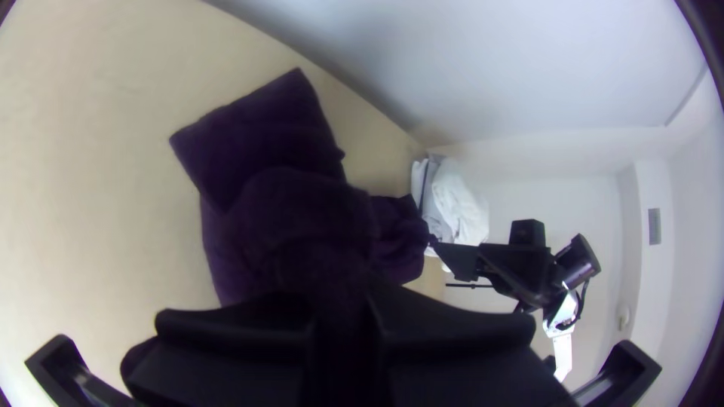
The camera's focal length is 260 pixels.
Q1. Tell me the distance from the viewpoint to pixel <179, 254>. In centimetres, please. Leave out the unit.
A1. 19.7

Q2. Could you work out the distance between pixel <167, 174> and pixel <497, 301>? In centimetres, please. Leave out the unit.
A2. 149.6

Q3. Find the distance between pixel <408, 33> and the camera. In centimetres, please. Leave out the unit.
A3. 46.2

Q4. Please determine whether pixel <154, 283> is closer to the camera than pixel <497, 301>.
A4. yes

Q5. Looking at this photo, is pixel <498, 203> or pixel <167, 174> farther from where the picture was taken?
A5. pixel <498, 203>

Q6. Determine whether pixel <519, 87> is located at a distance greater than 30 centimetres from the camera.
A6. yes

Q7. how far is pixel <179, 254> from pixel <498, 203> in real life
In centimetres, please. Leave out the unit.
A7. 148.6

